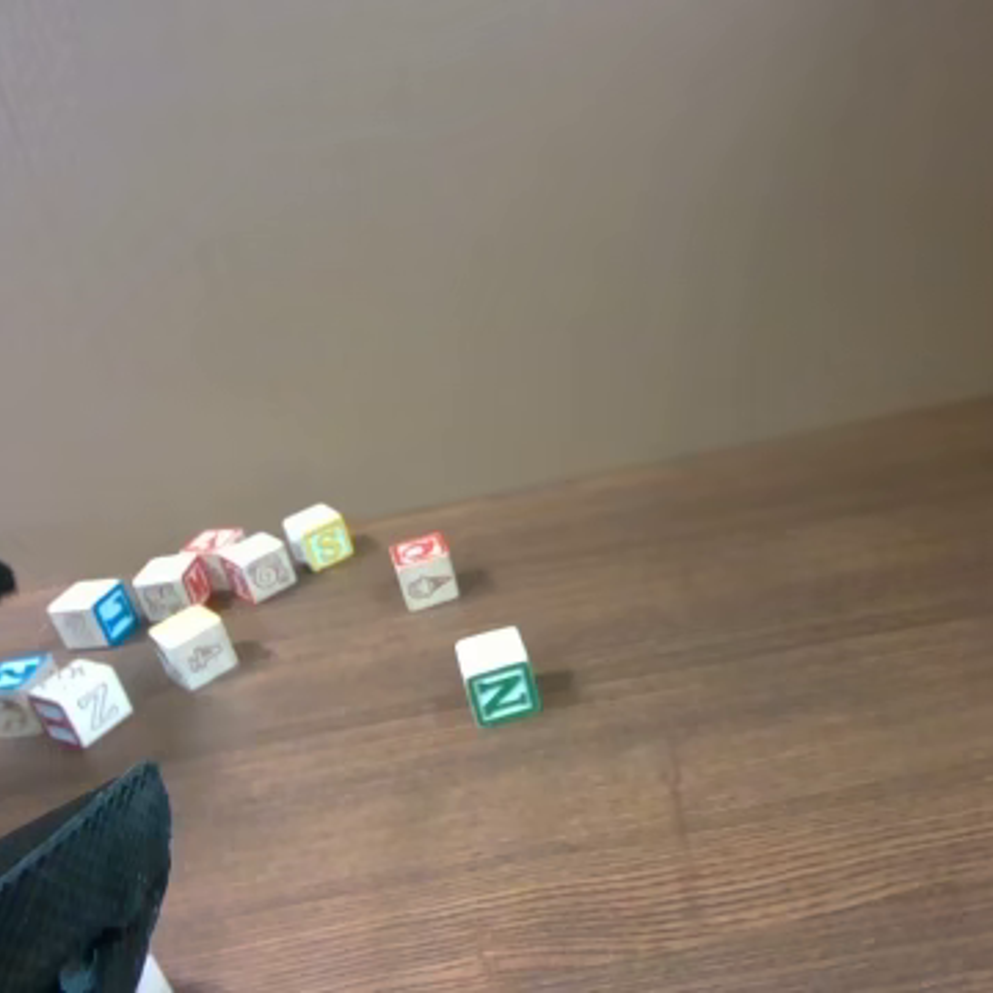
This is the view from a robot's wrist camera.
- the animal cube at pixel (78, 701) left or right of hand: Left.
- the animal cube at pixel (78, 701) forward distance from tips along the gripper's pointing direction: 280 millimetres.
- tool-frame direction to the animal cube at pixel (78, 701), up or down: Down.
